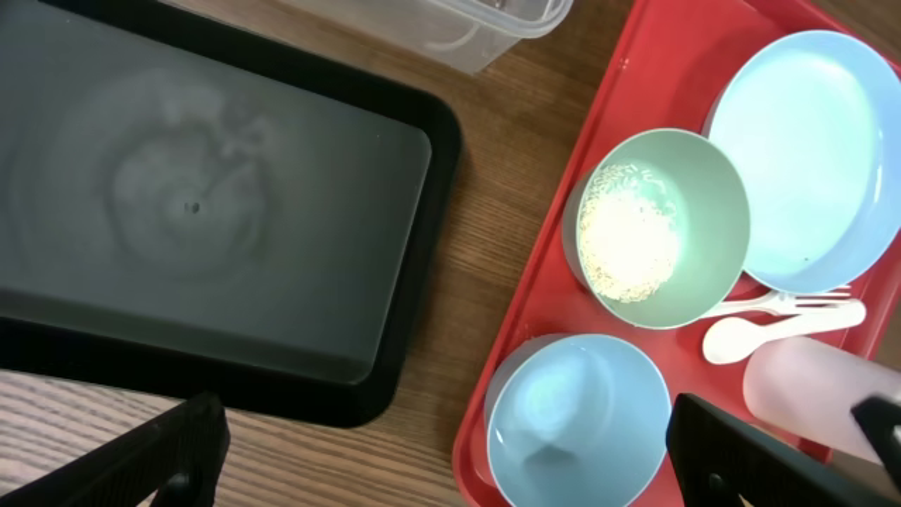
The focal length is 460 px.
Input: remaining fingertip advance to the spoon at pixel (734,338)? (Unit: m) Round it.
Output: 0.20 m
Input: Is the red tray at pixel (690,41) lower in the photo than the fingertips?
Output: no
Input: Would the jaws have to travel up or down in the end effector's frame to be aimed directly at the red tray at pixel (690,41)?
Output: up
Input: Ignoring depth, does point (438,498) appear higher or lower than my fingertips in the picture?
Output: lower
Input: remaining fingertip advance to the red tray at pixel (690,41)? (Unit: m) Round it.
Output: 0.28 m
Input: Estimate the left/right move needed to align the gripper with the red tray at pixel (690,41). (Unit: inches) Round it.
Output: right by 7 in
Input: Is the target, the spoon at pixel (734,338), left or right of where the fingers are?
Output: right
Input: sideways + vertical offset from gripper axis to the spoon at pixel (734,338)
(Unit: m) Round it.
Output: right by 0.21 m, then down by 0.13 m
